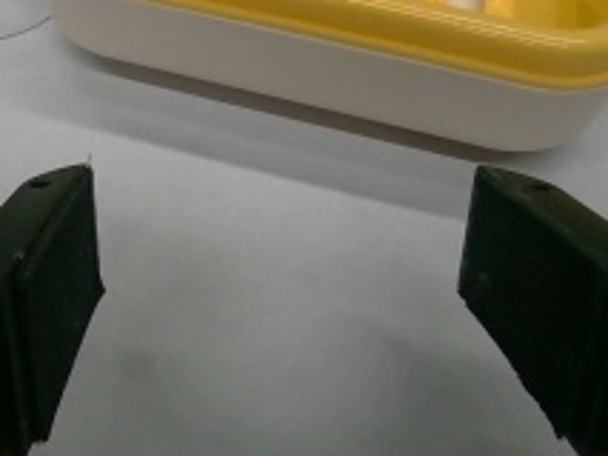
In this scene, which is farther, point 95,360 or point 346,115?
point 346,115

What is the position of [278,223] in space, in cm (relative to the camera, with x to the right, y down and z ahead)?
(-0.6, -0.1, 13.2)

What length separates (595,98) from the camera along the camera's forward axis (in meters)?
0.124

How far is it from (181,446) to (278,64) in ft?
0.252

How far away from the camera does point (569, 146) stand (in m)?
0.154

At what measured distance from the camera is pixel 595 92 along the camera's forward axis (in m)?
0.122

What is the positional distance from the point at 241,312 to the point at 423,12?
66 millimetres

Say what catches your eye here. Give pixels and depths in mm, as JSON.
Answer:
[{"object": "soap dish", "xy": [352, 1], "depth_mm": 115}]

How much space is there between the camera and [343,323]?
12.2 centimetres

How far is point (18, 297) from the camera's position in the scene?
65 millimetres

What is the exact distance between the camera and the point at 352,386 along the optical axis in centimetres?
11.6

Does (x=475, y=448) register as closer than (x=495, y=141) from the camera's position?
Yes

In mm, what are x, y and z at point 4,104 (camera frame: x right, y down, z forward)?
(-72, -30, 139)

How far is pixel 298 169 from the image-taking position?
14.0 cm

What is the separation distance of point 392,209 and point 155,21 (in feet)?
0.212

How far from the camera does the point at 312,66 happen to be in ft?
0.418

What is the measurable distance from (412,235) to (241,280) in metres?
0.038
